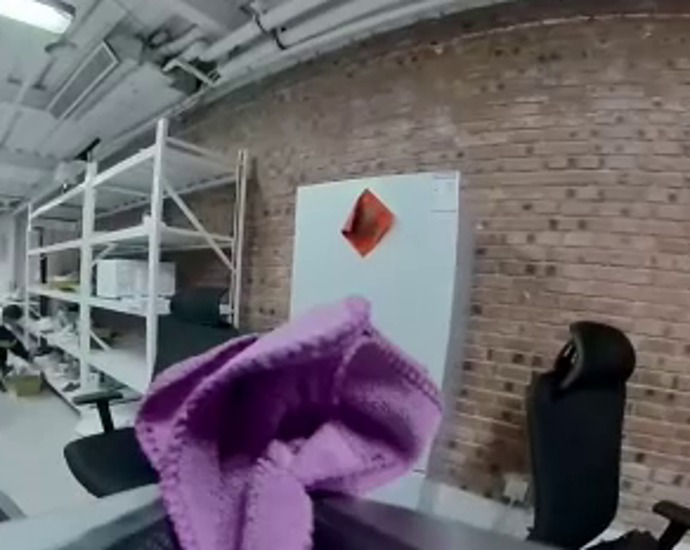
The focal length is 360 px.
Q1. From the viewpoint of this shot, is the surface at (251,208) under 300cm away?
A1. Yes.

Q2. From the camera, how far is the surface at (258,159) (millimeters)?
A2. It's about 2068mm away.

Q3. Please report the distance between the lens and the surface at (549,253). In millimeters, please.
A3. The depth is 1333mm.

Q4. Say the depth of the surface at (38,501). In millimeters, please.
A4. Roughly 1103mm from the viewpoint.

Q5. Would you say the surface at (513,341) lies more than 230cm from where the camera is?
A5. No.

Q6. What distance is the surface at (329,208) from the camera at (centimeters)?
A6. Somewhere near 110.4cm.

